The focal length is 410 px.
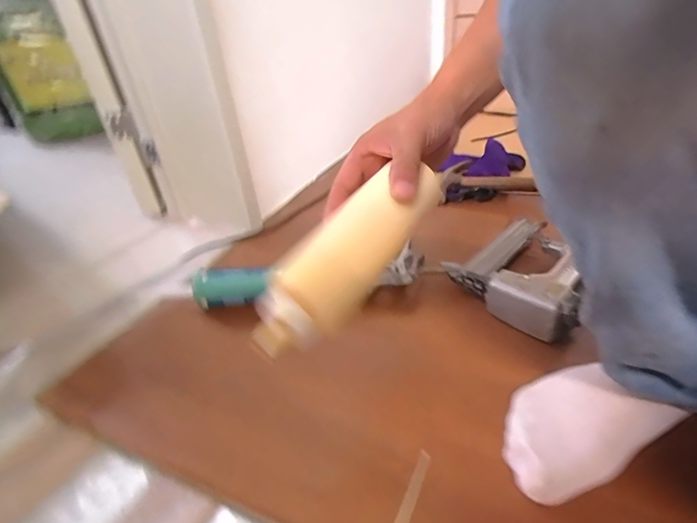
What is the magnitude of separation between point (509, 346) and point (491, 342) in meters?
0.02

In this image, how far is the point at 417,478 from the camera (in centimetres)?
36.6

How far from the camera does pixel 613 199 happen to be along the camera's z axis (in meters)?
0.17

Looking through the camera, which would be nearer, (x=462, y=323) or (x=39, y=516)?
(x=39, y=516)

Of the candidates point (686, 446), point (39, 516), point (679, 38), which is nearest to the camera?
point (679, 38)

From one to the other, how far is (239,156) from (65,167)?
1.00 metres

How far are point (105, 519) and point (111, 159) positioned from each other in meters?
1.37

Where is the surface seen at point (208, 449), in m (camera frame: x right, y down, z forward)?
(-0.149, 0.203, 0.448)

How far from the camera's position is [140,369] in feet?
1.76

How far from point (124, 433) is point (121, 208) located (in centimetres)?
66.1

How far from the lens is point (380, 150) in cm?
36.7

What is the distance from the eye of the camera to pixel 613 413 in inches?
13.59

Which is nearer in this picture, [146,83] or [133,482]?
[133,482]

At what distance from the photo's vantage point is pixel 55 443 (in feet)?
1.49

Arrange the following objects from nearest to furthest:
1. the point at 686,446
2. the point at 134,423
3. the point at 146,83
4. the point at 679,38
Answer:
1. the point at 679,38
2. the point at 686,446
3. the point at 134,423
4. the point at 146,83

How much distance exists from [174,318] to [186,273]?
0.407 feet

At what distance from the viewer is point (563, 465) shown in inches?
13.07

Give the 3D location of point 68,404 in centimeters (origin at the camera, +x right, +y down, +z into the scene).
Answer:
(-32.1, 16.5, 49.0)

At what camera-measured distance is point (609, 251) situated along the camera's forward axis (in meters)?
0.20

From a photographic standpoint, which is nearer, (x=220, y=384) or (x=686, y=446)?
(x=686, y=446)

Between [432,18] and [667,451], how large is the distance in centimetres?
139.5

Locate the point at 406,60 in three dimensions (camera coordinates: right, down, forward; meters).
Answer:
(0.193, -0.657, 1.352)

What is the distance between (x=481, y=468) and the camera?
1.232 ft
